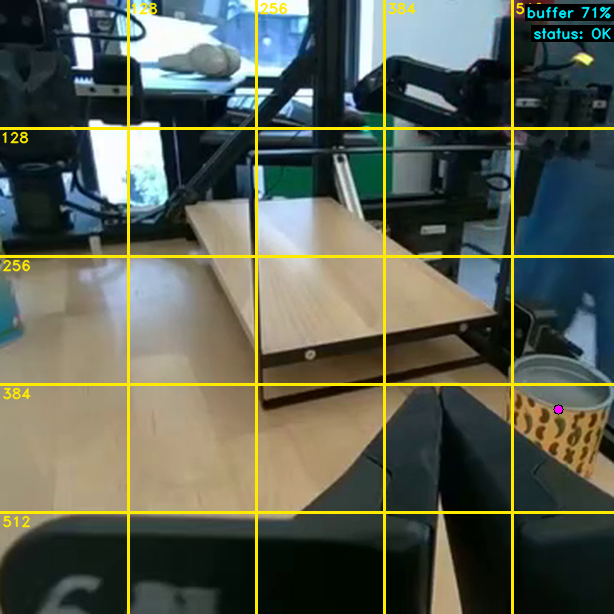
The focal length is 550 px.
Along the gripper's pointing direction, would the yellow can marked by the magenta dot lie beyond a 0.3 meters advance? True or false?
False.
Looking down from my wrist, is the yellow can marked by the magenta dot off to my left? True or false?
False.
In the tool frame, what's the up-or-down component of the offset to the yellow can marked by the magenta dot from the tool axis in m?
Around 0.11 meters down, I think.
